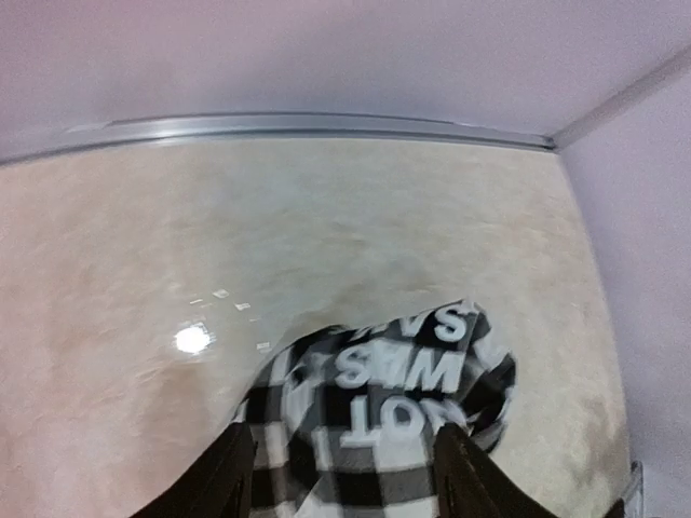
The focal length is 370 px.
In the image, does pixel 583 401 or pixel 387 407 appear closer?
pixel 387 407

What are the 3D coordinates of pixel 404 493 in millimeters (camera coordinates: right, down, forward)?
(46, 180, 232)

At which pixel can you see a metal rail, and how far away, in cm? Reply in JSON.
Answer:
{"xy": [324, 127], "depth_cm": 40.6}

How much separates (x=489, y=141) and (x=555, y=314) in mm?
288

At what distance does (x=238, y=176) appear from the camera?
0.346 metres

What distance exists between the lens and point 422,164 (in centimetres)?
45.1

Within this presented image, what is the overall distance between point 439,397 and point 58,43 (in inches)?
16.29

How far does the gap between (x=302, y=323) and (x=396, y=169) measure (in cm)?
21.7

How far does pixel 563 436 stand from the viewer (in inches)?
17.11

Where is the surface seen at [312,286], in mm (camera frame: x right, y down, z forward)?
(-29, 31, 346)

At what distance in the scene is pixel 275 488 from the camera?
0.792ft

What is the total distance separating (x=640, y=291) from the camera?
53.9cm

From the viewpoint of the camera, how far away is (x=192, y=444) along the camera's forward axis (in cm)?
26.2

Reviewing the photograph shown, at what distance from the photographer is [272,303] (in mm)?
326

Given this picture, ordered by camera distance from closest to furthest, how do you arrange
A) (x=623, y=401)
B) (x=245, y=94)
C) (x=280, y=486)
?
(x=280, y=486), (x=245, y=94), (x=623, y=401)

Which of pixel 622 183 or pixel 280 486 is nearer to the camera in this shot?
pixel 280 486

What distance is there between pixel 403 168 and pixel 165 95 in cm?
28.2

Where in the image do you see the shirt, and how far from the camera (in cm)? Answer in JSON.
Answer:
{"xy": [400, 410], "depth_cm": 25.8}

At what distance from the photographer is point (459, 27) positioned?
0.316m
